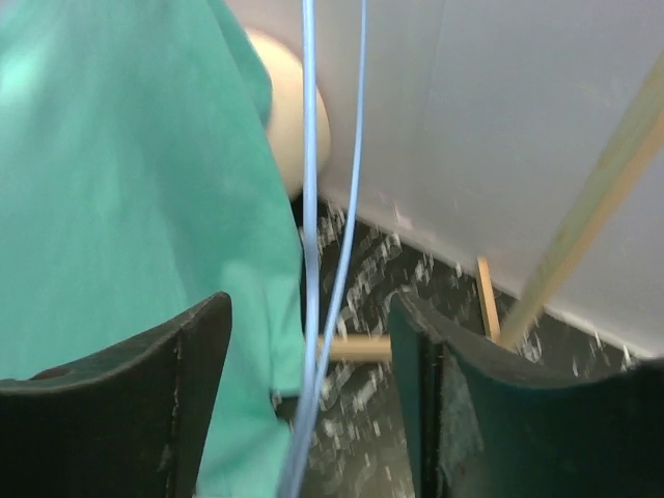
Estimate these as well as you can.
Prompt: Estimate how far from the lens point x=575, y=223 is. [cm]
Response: 28.8 cm

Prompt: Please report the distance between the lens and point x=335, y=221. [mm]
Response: 669 mm

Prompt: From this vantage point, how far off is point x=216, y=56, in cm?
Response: 35.9 cm

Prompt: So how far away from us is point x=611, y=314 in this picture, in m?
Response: 0.504 m

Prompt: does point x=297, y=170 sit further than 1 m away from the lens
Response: No

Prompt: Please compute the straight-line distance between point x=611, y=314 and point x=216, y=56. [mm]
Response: 537 mm

